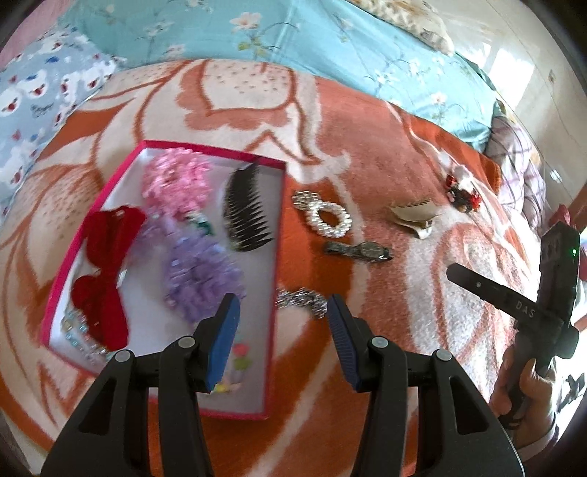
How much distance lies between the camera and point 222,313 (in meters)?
0.10

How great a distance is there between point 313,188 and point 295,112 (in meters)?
0.20

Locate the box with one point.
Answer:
(273,234)

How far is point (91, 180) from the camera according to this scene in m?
0.23

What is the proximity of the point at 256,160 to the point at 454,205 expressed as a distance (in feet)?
1.27

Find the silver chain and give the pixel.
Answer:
[302,298]

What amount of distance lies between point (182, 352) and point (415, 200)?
39.7 cm

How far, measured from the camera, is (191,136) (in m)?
0.31

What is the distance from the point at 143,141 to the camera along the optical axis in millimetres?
252

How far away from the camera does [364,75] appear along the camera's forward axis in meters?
0.43

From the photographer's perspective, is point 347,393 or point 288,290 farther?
point 288,290

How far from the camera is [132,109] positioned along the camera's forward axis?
314mm

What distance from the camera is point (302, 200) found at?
308mm

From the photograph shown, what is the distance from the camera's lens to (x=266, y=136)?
355mm

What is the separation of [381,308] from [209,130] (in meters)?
0.36

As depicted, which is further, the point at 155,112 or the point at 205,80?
the point at 205,80

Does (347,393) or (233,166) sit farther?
(233,166)

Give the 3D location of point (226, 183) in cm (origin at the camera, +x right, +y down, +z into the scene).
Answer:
(-6.9, -7.1, 27.0)

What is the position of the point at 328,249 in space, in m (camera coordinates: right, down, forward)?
(0.056, 0.010, 0.268)
